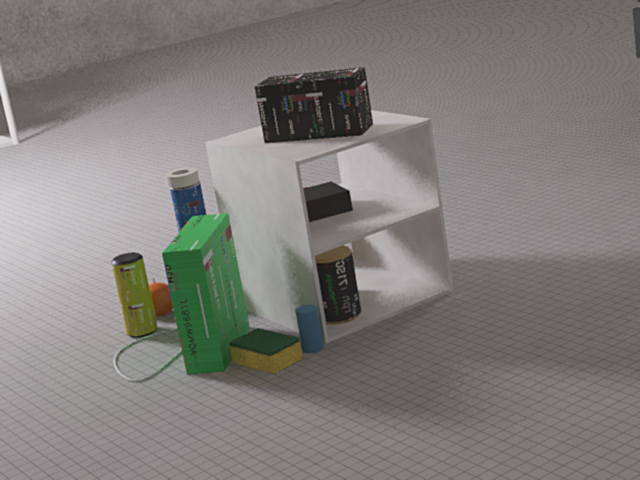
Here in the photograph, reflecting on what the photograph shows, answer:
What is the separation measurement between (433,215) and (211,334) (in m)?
0.42

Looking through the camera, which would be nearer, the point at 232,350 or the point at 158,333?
the point at 232,350

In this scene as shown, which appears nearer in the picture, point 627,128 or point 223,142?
point 223,142

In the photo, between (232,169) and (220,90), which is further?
(220,90)

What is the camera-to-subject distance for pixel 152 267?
2.48 meters

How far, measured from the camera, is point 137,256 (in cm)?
210.1

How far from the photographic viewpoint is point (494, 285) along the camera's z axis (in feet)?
6.88

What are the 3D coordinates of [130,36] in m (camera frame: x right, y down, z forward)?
(-0.767, -0.824, 5.220)

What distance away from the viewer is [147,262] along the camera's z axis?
2514 mm

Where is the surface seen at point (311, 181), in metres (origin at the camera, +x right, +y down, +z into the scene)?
(-0.019, -0.132, 2.898)

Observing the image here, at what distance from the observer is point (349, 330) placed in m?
2.00

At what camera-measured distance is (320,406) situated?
5.782 ft

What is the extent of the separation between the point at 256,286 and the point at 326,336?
194 mm

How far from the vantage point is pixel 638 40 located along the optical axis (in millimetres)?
2935

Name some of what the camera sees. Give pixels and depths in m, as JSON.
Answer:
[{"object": "sponge", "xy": [266, 350], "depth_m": 1.890}]

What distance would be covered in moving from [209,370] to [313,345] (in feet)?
0.53

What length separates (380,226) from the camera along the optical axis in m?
2.00

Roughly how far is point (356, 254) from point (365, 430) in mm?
672
